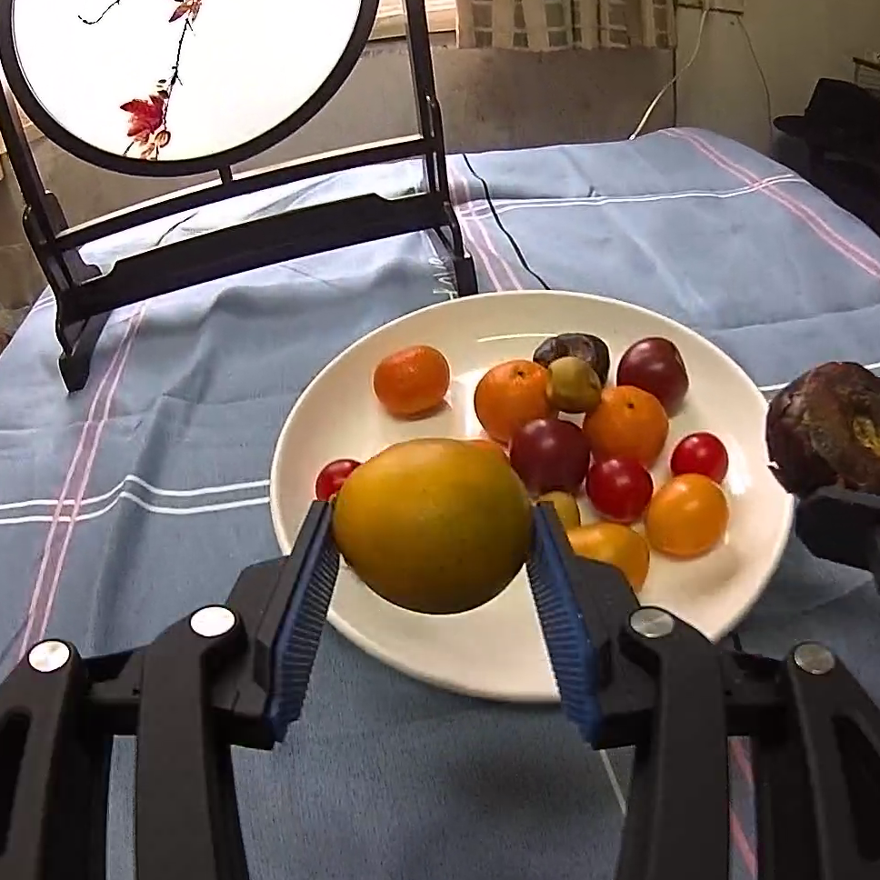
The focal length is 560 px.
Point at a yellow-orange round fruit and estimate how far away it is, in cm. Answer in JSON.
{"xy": [434, 523], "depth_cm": 10.1}
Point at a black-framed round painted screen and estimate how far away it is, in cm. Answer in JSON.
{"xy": [184, 35], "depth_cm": 32.9}
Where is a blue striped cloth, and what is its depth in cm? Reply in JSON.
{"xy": [119, 525], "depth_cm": 26.6}
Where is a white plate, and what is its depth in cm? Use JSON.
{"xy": [465, 644], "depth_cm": 21.0}
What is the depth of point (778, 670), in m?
0.065
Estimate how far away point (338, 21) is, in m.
0.360
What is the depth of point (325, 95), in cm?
39.3
